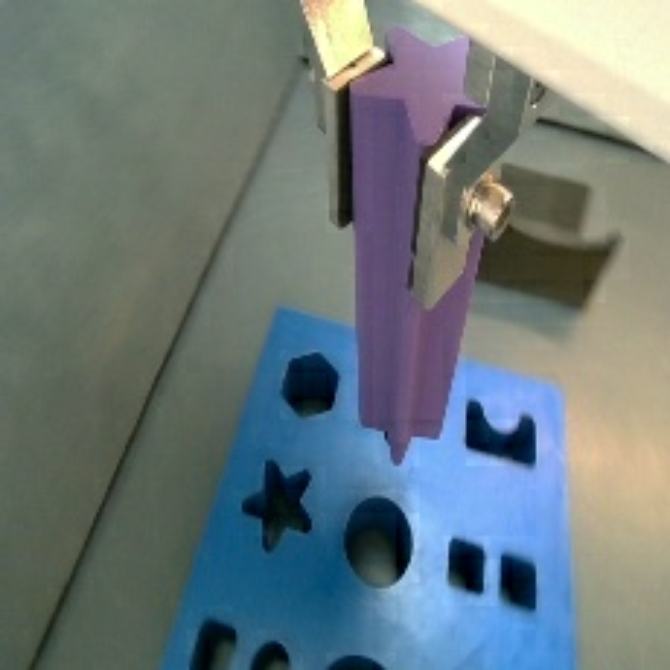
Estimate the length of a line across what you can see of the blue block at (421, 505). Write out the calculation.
Actual size ≈ 23.3 cm
Edges: (217, 505), (566, 505)
Apparent size = 566 − 217 = 349 px
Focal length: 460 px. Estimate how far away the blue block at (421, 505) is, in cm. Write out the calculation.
Distance from the camera = focal length × actual size ÷ apparent size = 460 × 23.3 ÷ 349 = 30.7 cm
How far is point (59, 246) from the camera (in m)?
0.334
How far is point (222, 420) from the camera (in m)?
0.375
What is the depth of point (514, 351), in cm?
42.8
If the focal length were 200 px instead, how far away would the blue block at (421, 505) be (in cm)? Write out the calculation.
Distance from the camera = focal length × actual size ÷ apparent size = 200 × 23.3 ÷ 349 = 13.4 cm
